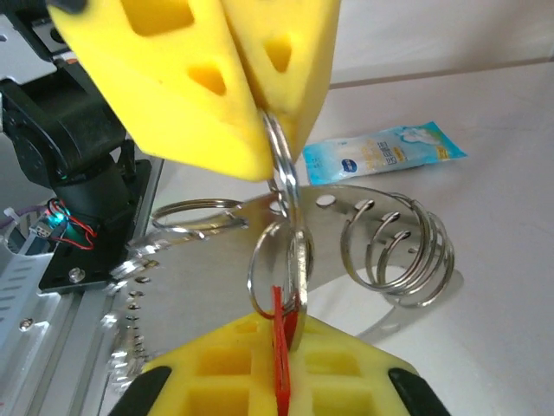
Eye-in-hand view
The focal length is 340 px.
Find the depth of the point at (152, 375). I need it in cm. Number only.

6.1

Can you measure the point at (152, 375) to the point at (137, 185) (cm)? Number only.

37.0

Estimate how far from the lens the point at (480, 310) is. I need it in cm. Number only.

25.2

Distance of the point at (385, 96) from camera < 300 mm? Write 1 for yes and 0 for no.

0

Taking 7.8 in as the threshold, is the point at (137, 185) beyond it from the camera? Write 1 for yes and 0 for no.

1

